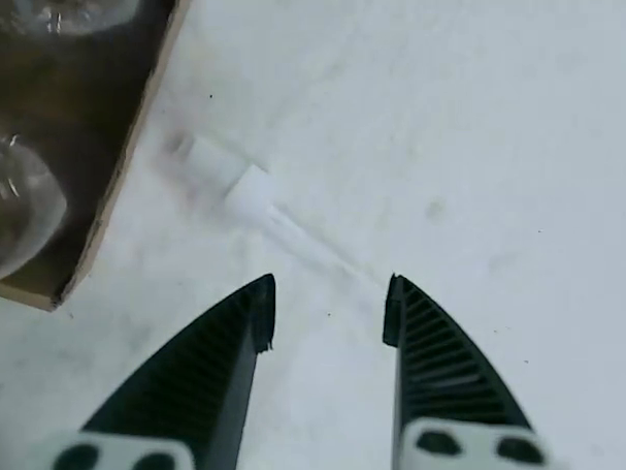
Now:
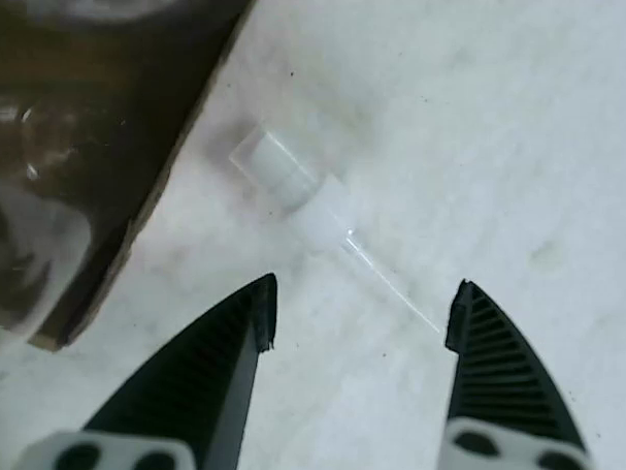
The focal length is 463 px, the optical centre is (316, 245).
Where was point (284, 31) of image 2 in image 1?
[199, 67]
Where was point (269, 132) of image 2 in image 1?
[200, 138]
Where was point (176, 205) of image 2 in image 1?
[134, 210]
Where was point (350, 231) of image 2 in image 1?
[276, 208]
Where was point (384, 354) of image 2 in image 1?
[325, 313]
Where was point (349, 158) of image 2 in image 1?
[266, 155]
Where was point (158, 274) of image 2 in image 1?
[125, 271]
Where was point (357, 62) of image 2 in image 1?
[259, 82]
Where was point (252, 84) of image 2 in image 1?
[181, 108]
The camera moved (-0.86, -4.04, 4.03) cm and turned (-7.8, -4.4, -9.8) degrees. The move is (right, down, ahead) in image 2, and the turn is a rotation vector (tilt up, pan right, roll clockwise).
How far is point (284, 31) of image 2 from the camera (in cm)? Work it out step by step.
Same point in image 1: (199, 67)
Lens distortion: small
Without the rotation = (199, 67) rotated by (7.8, 4.4, 9.8) degrees = (269, -22)
Parallax in y = -22 − 31 = -53 px
Pixels from centre = -22 − 245 = -267 px
Depth = (focal length × move down − pixels from centre × move ahead) / parallax = (463 × (-4.04) − (-267) × 4.03) / (-53) = (-1870.52 − (-1076.01)) / (-53) = -794.51 / (-53) = 15.0 cm
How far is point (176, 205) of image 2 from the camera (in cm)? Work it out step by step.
Same point in image 1: (134, 210)
Lens distortion: small
Without the rotation = (134, 210) rotated by (7.8, 4.4, 9.8) degrees = (184, 120)
Parallax in y = 120 − 205 = -85 px
Pixels from centre = 120 − 245 = -125 px
Depth = (focal length × move down − pixels from centre × move ahead) / parallax = (463 × (-4.04) − (-125) × 4.03) / (-85) = (-1870.52 − (-503.75)) / (-85) = -1366.77 / (-85) = 16.1 cm
